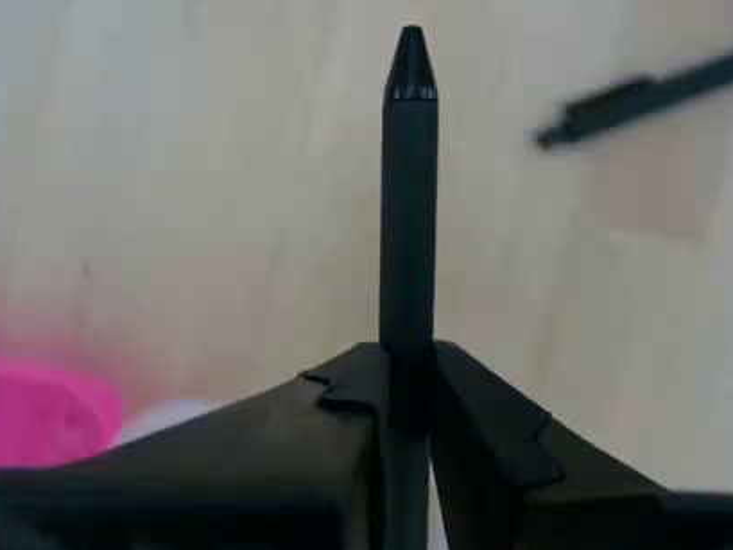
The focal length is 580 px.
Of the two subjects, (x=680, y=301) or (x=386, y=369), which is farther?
(x=680, y=301)

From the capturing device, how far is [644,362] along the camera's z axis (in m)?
0.217

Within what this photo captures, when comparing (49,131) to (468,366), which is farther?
(49,131)

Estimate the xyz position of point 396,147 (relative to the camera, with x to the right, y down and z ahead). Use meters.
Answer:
(0.005, -0.021, 0.096)

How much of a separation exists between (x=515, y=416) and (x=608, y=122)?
164 millimetres

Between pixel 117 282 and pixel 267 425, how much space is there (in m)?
0.167

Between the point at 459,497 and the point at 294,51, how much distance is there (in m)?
0.168

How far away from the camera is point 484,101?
206 mm

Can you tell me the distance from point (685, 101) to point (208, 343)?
0.624 feet

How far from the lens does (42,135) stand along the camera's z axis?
20.1 centimetres

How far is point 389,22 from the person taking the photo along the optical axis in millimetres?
203

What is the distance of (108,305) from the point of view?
20.6 cm

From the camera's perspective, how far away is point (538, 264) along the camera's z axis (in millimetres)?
212

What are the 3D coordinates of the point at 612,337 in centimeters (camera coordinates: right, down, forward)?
(8.8, 2.3, 21.6)

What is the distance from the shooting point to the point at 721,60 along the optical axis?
208mm

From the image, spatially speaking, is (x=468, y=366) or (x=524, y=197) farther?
(x=524, y=197)

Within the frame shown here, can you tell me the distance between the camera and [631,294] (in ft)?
0.705

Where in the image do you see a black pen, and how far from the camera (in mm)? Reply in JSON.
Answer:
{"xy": [407, 210], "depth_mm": 97}
